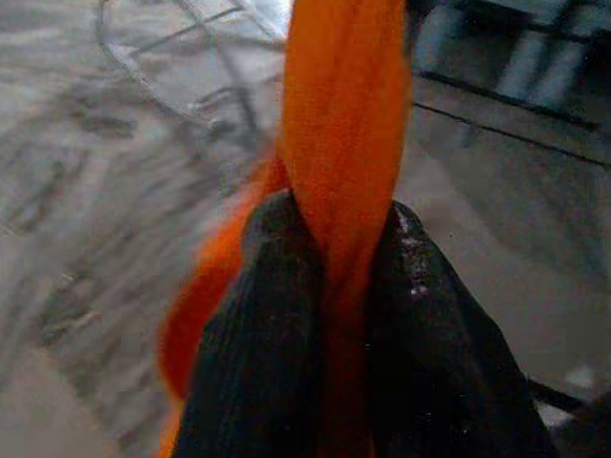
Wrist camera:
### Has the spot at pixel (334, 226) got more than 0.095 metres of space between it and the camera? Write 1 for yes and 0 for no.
0

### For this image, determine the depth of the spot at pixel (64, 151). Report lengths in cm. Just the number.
104.0

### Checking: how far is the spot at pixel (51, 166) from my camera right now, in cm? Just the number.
101.2

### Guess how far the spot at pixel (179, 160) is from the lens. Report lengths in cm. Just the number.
105.9

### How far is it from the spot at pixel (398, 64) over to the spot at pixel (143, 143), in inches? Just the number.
42.9

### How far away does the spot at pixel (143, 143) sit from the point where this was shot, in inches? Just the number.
42.4

